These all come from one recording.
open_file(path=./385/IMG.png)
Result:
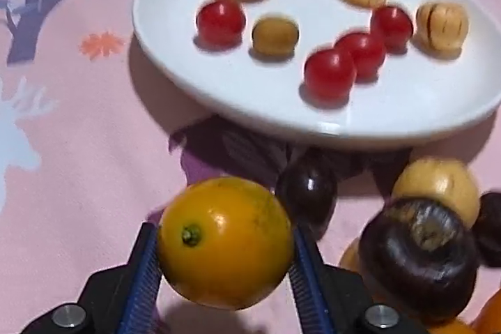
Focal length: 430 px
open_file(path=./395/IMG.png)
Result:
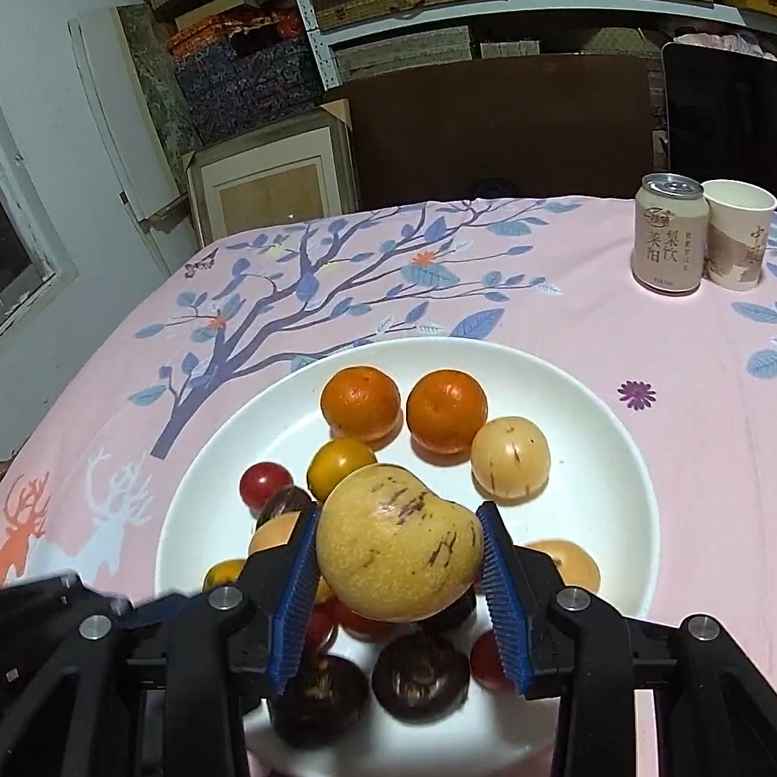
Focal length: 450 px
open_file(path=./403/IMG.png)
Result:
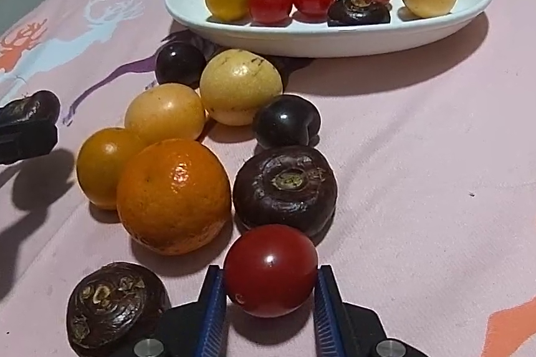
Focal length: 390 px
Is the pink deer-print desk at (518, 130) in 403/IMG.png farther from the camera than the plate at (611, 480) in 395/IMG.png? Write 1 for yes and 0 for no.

0

